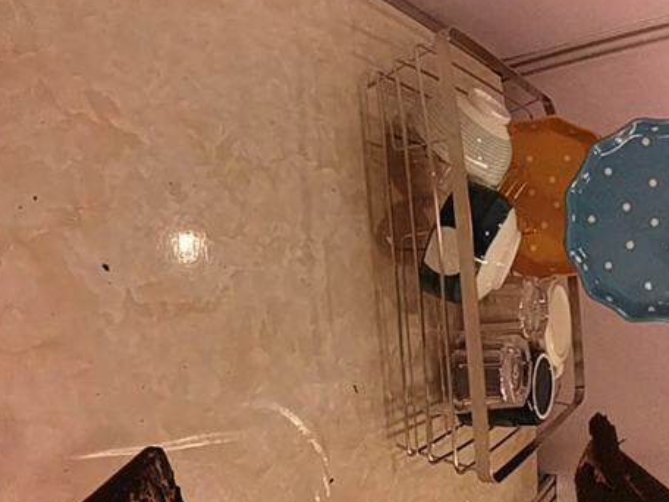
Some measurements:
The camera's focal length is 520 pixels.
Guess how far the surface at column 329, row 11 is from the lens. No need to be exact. approx. 47 centimetres
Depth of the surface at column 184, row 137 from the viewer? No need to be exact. approx. 34 centimetres
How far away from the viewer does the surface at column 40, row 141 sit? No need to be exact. approx. 26 centimetres
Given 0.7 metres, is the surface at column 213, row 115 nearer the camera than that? yep
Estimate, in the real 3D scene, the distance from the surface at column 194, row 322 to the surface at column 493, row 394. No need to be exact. approx. 26 centimetres
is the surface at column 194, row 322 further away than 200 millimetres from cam yep
